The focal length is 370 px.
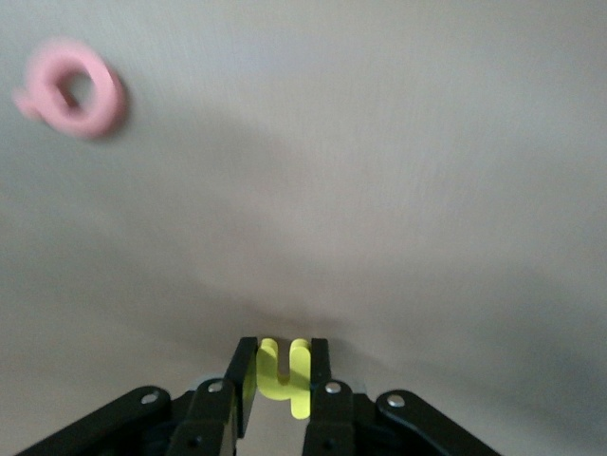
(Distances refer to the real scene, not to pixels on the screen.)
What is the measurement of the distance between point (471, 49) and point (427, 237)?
0.078 meters

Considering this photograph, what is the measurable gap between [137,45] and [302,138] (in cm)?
7.5

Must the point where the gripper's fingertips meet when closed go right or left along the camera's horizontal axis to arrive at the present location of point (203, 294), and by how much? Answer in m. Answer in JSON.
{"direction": "left", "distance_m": 0.035}

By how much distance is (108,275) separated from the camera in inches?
6.34

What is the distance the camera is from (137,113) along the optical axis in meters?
0.150

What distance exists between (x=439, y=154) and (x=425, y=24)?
0.170ft

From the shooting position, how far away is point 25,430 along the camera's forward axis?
17.3 centimetres

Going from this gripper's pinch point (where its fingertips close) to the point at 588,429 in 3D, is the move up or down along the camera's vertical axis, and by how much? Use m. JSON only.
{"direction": "down", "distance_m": 0.034}

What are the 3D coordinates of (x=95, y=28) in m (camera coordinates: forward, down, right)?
(0.144, -0.080, -0.083)

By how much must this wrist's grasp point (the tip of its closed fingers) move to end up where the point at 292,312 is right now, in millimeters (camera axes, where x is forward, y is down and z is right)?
(1, -26, 4)

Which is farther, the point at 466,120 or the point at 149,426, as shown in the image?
the point at 466,120

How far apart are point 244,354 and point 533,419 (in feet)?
0.478

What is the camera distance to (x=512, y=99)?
0.497 ft

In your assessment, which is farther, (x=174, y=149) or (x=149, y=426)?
(x=174, y=149)

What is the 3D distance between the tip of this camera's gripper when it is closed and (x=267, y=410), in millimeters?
26

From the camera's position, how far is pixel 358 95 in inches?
5.91

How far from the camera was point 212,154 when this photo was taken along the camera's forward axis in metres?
0.153

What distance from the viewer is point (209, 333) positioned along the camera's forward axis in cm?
16.7

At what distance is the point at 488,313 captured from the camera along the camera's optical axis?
0.168 m

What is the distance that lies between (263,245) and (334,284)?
1.41 inches

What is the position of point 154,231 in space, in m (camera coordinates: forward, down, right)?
(0.158, 0.000, -0.066)

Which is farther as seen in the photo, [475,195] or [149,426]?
[475,195]

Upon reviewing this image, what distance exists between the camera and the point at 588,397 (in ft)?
0.577

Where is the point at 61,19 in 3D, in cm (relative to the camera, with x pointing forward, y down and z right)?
(14.3, -8.3, -9.6)

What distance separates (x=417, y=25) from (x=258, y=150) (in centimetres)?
8.1
